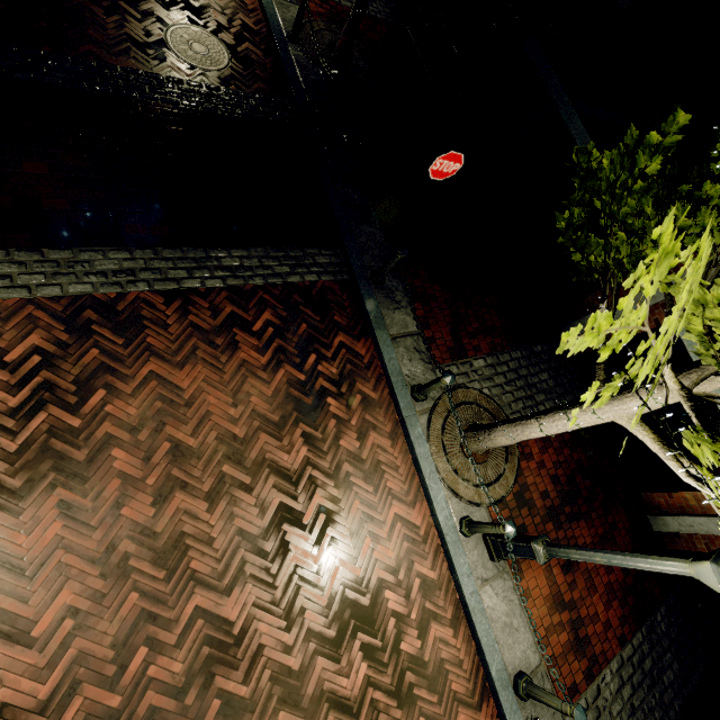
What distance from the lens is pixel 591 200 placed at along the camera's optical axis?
7316 mm

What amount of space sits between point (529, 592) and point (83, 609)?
18.0ft

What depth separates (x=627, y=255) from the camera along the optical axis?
3.02 m

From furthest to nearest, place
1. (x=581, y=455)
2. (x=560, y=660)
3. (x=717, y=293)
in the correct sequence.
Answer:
1. (x=581, y=455)
2. (x=560, y=660)
3. (x=717, y=293)

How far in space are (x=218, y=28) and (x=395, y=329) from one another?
6.38 meters

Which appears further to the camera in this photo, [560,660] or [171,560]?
[560,660]

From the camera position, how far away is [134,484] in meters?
3.75

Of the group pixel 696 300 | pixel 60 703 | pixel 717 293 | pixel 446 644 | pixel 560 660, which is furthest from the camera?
pixel 560 660

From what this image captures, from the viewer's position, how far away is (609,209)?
3.11 meters

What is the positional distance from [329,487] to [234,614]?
162cm

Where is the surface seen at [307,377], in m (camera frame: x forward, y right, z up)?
(5.00, -0.73, -0.24)

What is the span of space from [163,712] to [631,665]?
21.7 ft

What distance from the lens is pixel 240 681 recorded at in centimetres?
359

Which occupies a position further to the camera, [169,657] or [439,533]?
[439,533]

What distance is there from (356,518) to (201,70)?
748 cm

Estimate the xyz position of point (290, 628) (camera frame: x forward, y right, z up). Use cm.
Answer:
(393, -75, -293)

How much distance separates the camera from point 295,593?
4.05 m

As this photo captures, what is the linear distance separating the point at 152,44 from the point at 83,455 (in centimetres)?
639

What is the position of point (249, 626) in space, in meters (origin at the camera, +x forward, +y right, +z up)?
(3.77, -1.16, -2.79)

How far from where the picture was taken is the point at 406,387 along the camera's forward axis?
5477mm

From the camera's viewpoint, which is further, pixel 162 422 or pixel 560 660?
pixel 560 660

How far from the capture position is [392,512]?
4867 millimetres

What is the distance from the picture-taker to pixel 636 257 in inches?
115
